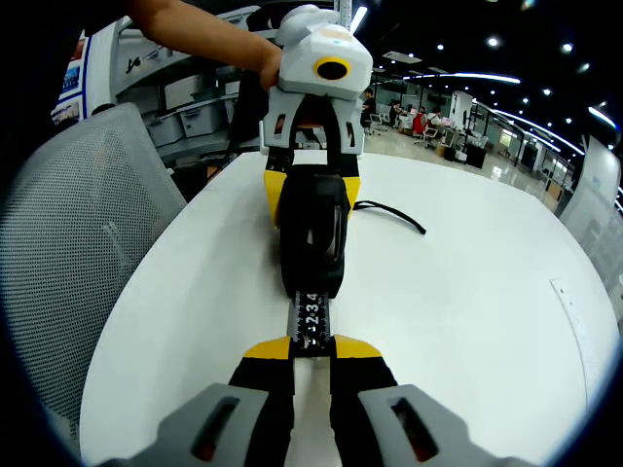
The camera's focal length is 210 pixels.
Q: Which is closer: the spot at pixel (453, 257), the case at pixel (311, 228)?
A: case at pixel (311, 228)
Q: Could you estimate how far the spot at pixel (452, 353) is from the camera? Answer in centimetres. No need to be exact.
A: 12
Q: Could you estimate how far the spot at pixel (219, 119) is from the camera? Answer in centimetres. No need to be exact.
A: 109
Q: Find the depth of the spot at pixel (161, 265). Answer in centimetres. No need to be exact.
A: 18
